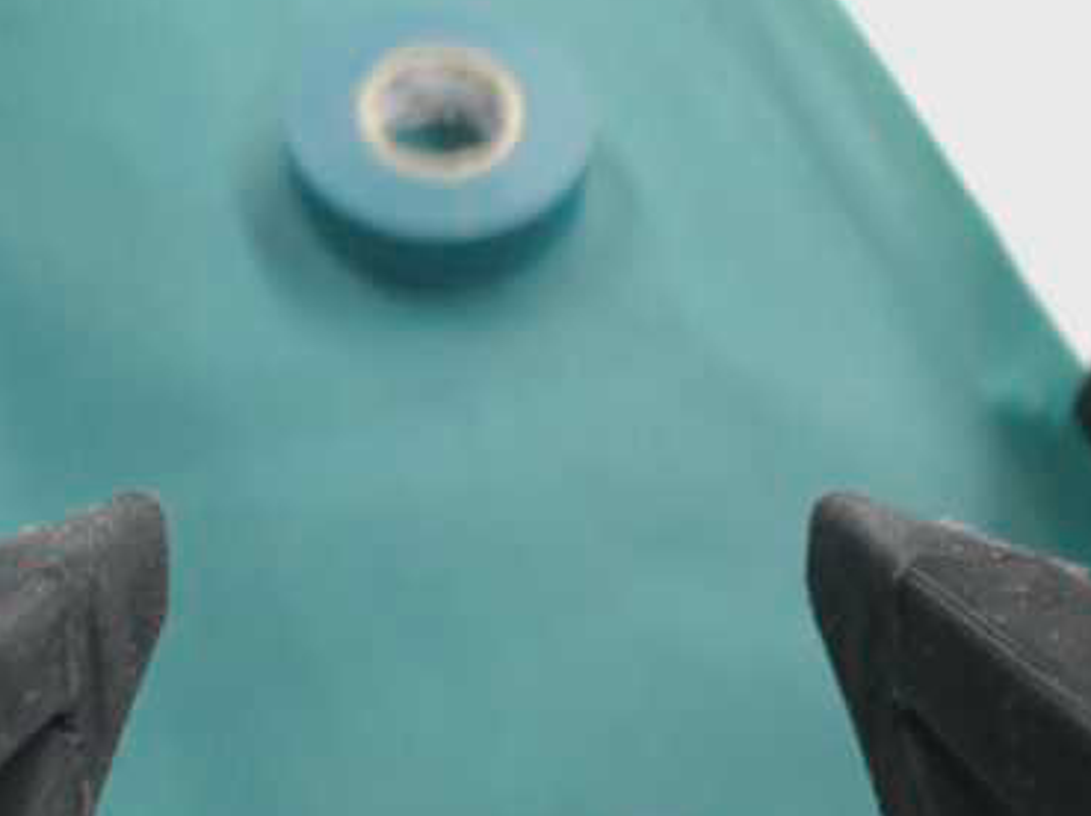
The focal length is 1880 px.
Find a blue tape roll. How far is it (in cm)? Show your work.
Location: (442, 131)
Edge pixels: (288, 147), (589, 147)
Apparent size = 589 − 288 = 301 px
True size ≈ 6.8 cm
Depth = focal length × true size ÷ apparent size = 1880 × 6.8 ÷ 301 = 42.5 cm
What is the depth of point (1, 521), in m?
0.388
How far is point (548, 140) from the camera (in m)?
0.427
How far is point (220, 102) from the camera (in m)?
0.455
